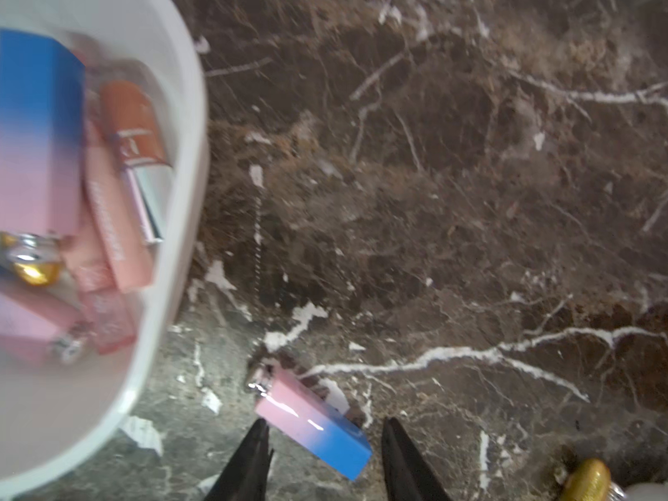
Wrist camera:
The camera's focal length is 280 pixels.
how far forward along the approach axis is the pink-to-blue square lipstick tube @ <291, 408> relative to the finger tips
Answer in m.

0.036 meters.

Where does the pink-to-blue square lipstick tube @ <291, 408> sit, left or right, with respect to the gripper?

Left, as far as I can tell.

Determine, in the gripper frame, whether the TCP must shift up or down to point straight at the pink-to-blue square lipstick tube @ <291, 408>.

The gripper should go down.

